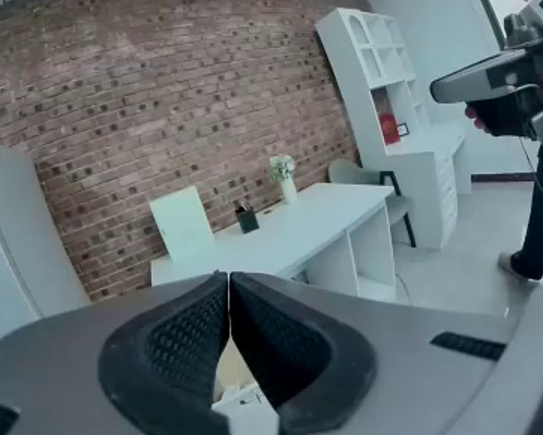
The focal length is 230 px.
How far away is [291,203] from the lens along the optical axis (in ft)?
4.626

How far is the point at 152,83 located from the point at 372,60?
169.4 centimetres

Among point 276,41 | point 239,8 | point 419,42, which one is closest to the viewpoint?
point 239,8

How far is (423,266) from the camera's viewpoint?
1624 mm

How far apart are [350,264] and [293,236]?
1.135ft

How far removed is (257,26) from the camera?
1.233 metres

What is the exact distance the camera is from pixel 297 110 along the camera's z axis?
59.82 inches

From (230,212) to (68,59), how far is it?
1277 millimetres

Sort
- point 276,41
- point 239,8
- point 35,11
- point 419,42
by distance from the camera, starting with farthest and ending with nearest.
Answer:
point 419,42 → point 276,41 → point 239,8 → point 35,11

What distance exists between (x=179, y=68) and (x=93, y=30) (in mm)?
548

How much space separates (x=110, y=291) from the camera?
103.9cm

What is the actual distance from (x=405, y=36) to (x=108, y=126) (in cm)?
296.1

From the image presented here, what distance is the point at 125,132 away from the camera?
0.936 metres

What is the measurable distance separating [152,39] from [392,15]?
2595 mm

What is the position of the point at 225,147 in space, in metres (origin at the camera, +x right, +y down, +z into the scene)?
(-0.263, -0.409, 1.267)

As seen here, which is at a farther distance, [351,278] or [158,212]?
[351,278]

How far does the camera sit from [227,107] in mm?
1226

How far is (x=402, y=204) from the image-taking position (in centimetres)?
166.5

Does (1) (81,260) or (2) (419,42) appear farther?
(2) (419,42)

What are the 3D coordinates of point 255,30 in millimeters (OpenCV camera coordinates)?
(-53, -1277, 1234)

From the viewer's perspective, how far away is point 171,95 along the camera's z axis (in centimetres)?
102.9

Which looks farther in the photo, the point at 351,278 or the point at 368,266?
the point at 368,266

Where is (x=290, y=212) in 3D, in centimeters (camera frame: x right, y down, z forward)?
(10.7, -2.9, 131.5)
